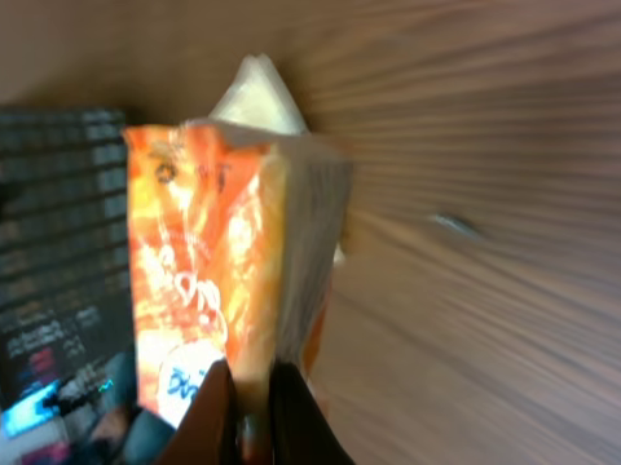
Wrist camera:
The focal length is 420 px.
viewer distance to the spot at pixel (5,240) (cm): 44
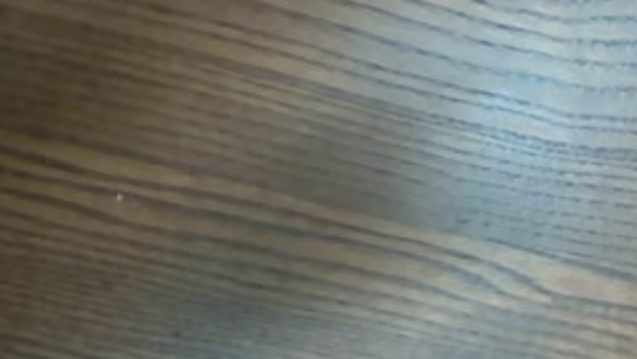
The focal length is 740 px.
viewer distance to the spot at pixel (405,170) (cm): 26
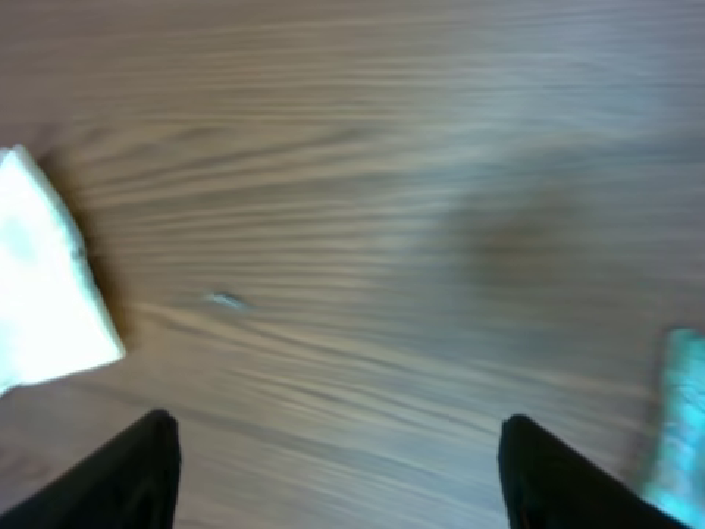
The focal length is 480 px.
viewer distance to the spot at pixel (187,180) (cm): 30
